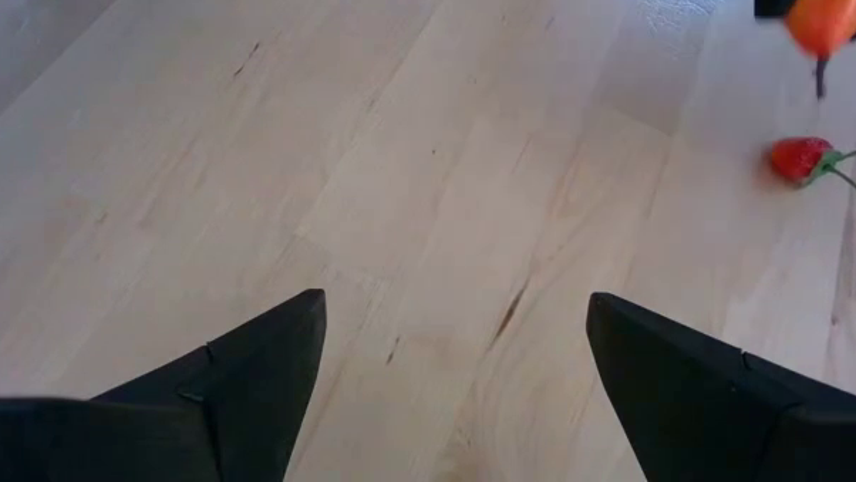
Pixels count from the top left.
<question>In the approach direction, what's the distance between the fingertips and the small red strawberry-like fruit at (804, 157)? Answer in inches.</question>
<answer>5.0</answer>
<question>Compute the x-y correction (tool frame, no approach) needed to point the gripper at the small red strawberry-like fruit at (804, 157). Answer in inches. Positive means right and up.</question>
<answer>[7.2, 0.5]</answer>
